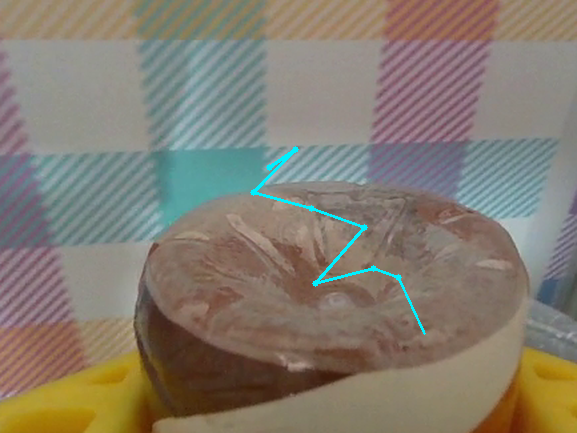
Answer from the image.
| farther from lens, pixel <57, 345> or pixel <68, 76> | pixel <57, 345> |
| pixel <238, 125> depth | 40.5 centimeters |
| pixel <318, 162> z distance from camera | 43.3 centimeters |
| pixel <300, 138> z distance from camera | 41.7 centimeters |
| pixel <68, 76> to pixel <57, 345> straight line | 27.2 centimeters |
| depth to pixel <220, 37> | 36.3 centimeters |
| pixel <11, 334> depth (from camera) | 50.2 centimeters |
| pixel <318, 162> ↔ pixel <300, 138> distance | 2.8 centimeters |
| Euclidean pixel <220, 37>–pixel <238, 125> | 7.0 centimeters |
